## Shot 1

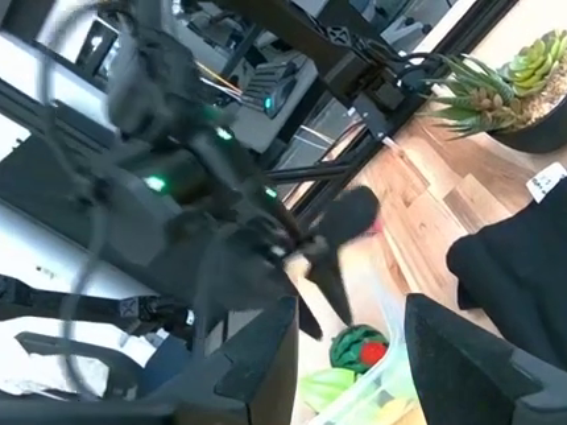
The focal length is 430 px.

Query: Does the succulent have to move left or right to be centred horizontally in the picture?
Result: left
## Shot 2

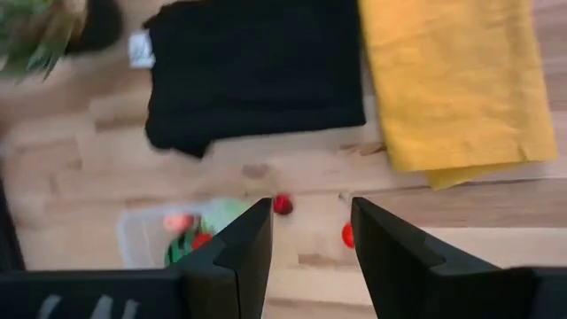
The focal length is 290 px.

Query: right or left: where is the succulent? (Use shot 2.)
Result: left
